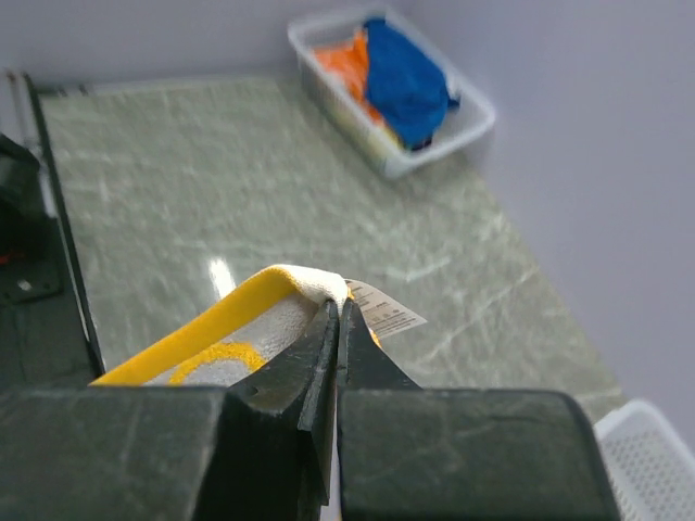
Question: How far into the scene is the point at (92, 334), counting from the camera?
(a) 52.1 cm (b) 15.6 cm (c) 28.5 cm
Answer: a

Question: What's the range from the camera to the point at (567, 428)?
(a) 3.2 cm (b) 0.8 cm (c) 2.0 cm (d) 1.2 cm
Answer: a

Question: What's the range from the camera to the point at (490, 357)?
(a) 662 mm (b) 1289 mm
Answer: a

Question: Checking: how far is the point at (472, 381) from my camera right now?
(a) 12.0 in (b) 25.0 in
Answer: b

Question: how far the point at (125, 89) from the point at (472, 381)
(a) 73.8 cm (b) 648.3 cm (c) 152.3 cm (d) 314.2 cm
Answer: a

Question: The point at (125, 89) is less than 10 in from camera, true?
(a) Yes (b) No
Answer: b

